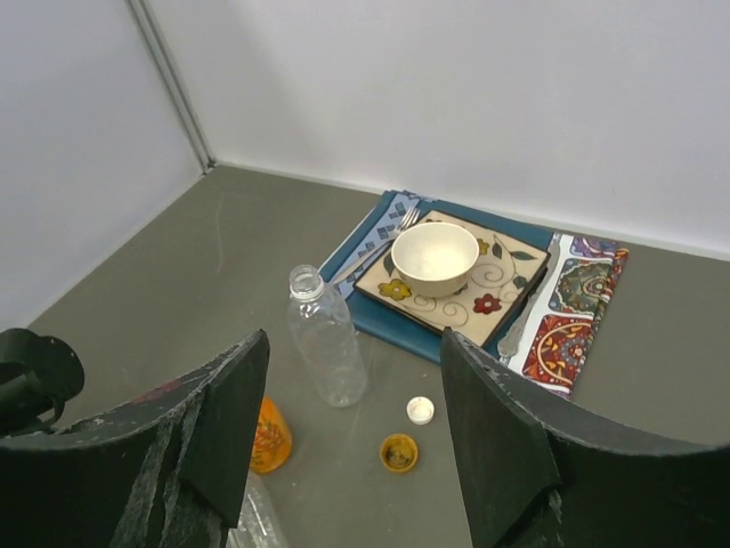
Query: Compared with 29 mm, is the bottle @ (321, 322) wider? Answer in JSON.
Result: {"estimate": true}
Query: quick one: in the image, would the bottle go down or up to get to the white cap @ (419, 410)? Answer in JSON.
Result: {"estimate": "down"}
